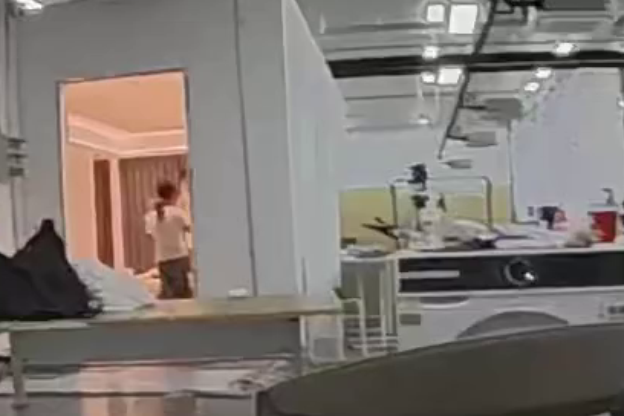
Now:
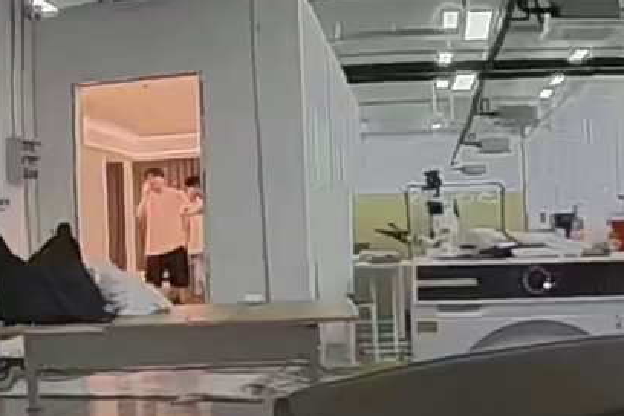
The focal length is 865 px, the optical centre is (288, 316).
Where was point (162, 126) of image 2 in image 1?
[148, 122]
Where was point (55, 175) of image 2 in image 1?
[41, 172]
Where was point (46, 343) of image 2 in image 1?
[31, 340]
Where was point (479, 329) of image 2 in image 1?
[462, 321]
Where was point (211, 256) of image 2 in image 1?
[198, 252]
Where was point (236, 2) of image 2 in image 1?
out of view
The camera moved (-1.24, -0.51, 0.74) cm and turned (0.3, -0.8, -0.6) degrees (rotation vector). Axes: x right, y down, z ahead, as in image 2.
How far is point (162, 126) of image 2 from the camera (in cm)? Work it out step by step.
Same point in image 1: (148, 122)
Lens distortion: small
Corrected for the turn = (148, 122) rotated by (-0.3, 0.8, 0.6) degrees = (163, 126)
Shift in x = 163 − 162 = 1 px, too small to triangulate
Estimated depth ≈ 752.6 cm
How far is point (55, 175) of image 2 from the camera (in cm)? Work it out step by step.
Same point in image 1: (41, 172)
Lens distortion: too large to triangulate
Estimated depth ≈ 731.3 cm
